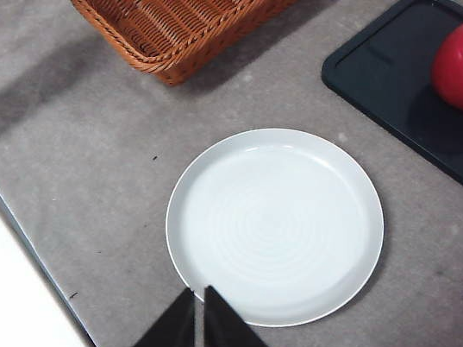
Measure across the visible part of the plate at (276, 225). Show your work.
Actual size ≈ 18.7 cm
Opposite edges: (180, 176), (370, 275)
Size in the image = √((370 - 180)² + (275 - 176)²) = 214 px
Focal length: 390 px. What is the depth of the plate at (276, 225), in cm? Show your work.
Distance from the camera = focal length × actual size / size in the image = 390 × 18.7 / 214 = 34.1 cm
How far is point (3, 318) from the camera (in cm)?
36.8
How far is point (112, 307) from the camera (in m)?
0.35
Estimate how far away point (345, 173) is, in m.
0.35
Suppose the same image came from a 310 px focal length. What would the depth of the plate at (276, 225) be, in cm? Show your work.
Distance from the camera = focal length × actual size / size in the image = 310 × 18.7 / 214 = 27.1 cm
